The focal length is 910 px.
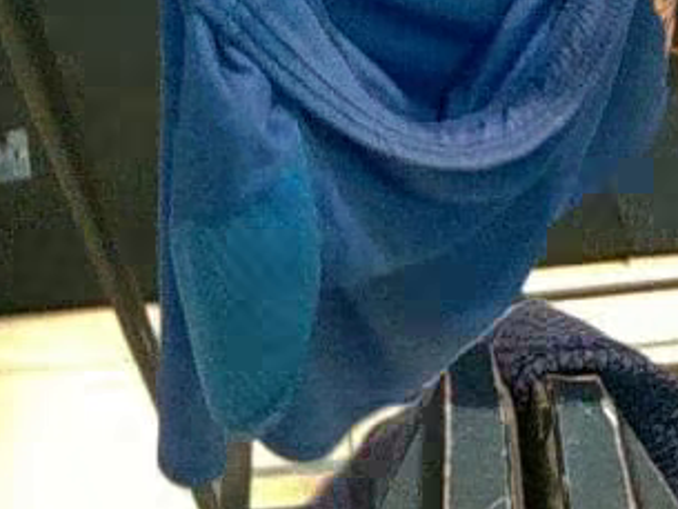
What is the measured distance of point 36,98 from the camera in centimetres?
39.6

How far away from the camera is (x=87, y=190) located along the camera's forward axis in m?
0.437

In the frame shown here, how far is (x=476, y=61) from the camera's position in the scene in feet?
0.963

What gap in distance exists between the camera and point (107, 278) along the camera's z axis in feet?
1.557

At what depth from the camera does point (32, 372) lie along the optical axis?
1.078m

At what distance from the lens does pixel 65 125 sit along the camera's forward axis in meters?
0.408

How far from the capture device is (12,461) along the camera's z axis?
1005 mm

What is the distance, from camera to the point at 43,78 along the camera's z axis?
385 mm
